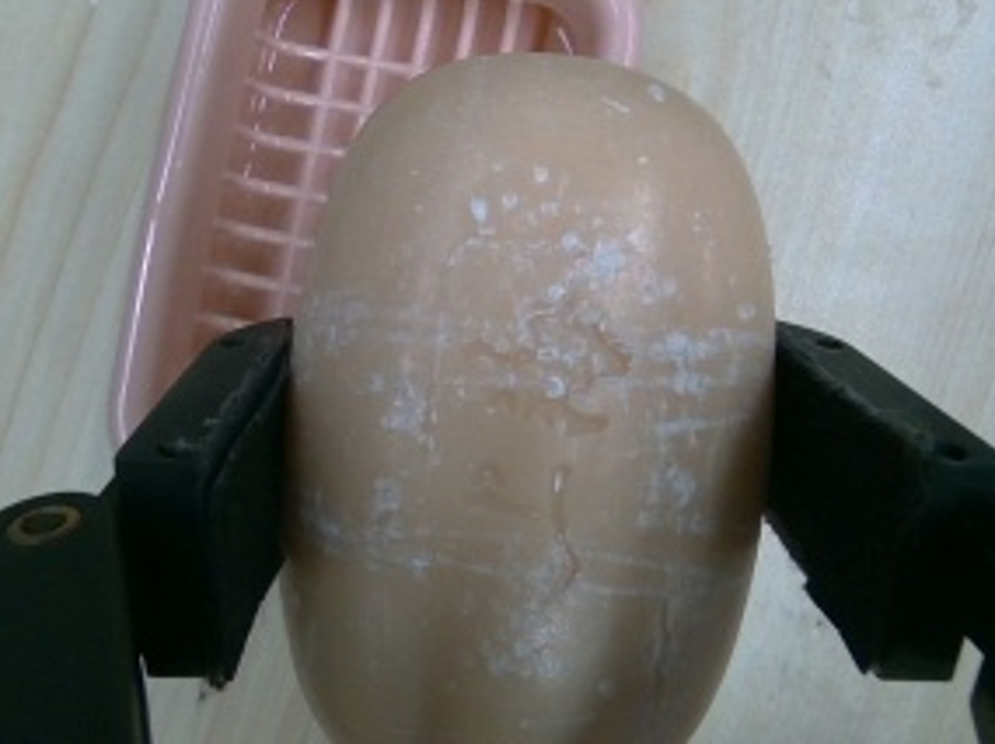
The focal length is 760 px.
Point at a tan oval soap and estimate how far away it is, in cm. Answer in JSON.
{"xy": [532, 410], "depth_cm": 7.2}
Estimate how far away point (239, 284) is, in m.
0.158
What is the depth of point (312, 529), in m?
0.079
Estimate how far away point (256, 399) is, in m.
0.077
